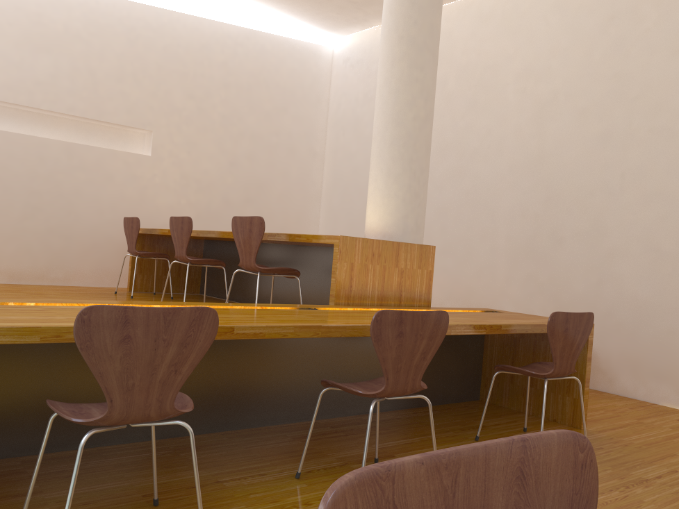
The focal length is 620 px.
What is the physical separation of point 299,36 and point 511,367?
5.81 meters

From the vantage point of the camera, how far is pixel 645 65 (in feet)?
15.3

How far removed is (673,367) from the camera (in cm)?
436

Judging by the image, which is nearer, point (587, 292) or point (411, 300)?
point (411, 300)

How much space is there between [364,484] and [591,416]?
3.81 meters

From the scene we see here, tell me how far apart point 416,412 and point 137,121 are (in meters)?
4.35

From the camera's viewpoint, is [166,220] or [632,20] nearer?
[632,20]

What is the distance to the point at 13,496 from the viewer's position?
200cm

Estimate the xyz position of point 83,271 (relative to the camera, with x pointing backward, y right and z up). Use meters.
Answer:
(-6.04, -2.51, -0.17)

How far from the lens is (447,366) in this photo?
3.86 m

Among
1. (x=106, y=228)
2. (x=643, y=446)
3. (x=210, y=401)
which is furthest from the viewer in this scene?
(x=106, y=228)

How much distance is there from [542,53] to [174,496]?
478 centimetres

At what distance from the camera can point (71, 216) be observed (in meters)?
5.95

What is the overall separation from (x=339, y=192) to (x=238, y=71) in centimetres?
183

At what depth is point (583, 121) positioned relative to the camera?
5.03 m

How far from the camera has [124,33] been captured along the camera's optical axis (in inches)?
243

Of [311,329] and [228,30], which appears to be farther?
[228,30]

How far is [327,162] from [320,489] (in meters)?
5.82

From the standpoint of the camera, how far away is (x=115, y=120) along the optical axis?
6.16 metres

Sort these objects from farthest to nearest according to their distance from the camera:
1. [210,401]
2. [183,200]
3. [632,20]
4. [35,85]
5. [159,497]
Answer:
[183,200] → [35,85] → [632,20] → [210,401] → [159,497]

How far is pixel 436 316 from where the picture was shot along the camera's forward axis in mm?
2282

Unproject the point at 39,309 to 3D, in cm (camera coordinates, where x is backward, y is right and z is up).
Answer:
(-208, -101, -19)

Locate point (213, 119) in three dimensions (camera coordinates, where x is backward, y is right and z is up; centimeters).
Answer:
(-682, -139, 149)
